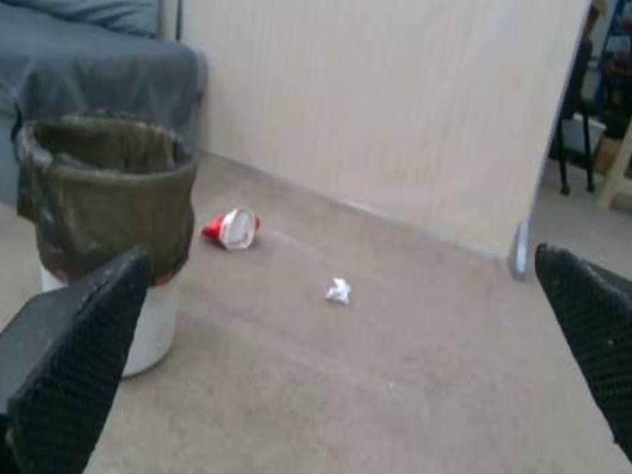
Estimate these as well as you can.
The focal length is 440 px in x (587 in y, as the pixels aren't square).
- farther from camera: the spot at pixel (348, 288) than the spot at pixel (334, 114)? Answer yes or no.
- no
- How far off is the spot at pixel (306, 261) from whoever took this picture, in inches? A rough figure will do.
- 45in
- Please compute the straight-line distance between the spot at pixel (334, 114) and the spot at pixel (372, 114). Use inches. A rough figure will do.
- 5in
- Estimate how far from the lens the spot at pixel (372, 114) is. Use inches. A rough figure will do.
- 61in
- Which of the spot at pixel (261, 394) and the spot at pixel (59, 22) is the camera farther from?
- the spot at pixel (59, 22)
- How far is the spot at pixel (181, 345) away from the spot at pixel (261, 394), in inches? A rough figure will do.
- 6in
